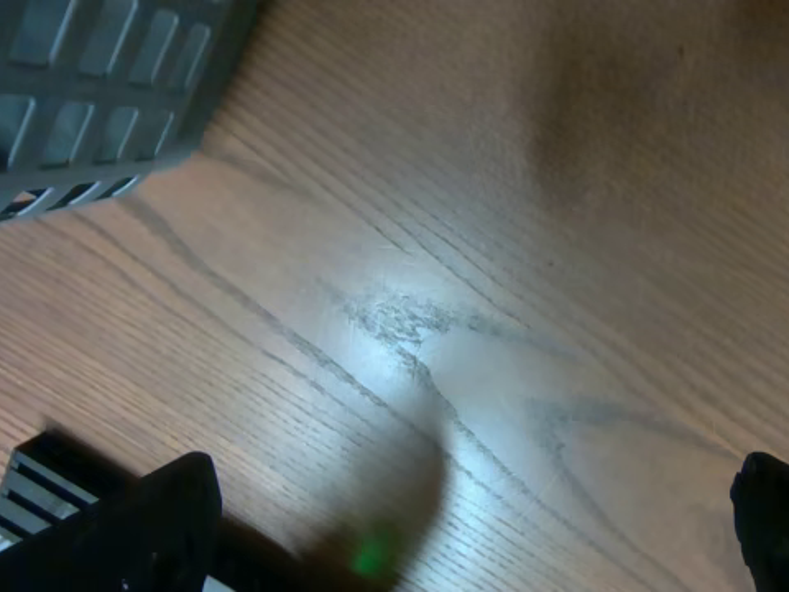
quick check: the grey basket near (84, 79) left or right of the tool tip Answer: left
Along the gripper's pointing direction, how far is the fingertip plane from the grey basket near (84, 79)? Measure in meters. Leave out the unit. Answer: 0.099
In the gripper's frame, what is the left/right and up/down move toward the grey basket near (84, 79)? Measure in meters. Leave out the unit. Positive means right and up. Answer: [-0.115, 0.061]
